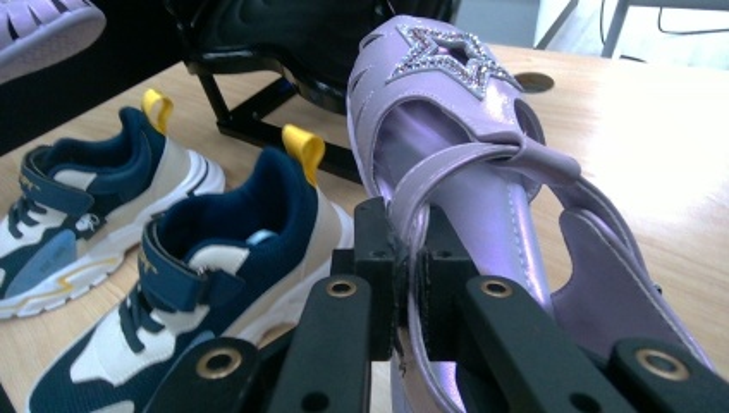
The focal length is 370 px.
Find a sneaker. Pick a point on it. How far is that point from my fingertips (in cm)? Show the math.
Where the fingertips would meet: at (393, 234), depth ≈ 11.2 cm
Sneaker: at (97, 184), depth ≈ 27.9 cm
Ahead = object depth - fingertip depth = 27.9 - 11.2 = 16.7 cm
Right of the fingertips ≈ -21.0 cm
Down from the fingertips ≈ -2.5 cm
Distance = sqrt(ahead^2 + right^2 + down^2) = sqrt(16.7^2 + (-21.0)^2 + (-2.5)^2) = 26.9 cm
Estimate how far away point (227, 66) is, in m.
0.34
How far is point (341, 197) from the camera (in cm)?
34.0
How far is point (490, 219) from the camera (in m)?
0.12
